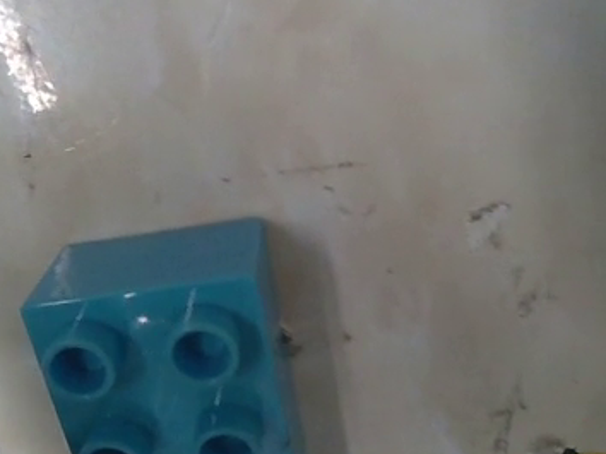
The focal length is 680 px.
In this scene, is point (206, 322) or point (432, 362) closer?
point (206, 322)

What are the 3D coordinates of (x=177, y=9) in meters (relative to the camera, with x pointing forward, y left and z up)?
(0.090, 0.017, 0.029)

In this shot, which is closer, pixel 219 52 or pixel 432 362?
pixel 219 52

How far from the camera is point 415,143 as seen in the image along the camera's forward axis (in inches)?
3.88

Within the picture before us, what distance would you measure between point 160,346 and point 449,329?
48 millimetres

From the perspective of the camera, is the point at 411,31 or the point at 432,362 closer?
the point at 411,31

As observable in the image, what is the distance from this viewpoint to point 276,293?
0.349 ft

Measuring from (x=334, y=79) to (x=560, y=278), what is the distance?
0.05m

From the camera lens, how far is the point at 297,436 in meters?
0.11

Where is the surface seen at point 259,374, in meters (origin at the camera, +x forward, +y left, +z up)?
(0.093, 0.006, -0.020)

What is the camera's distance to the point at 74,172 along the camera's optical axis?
0.10 m

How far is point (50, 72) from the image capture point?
0.09 m

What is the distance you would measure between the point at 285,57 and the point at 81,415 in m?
0.06

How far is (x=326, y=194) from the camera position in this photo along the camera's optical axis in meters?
0.10

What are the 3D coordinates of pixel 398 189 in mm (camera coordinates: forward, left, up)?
(101, -14, 6)

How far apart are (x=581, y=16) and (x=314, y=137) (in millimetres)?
40

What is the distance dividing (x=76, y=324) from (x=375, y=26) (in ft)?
0.19

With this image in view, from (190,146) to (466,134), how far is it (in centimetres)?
4.0

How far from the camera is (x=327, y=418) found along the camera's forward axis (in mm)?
117

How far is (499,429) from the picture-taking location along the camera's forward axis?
0.12 meters

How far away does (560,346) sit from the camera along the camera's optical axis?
0.11 metres
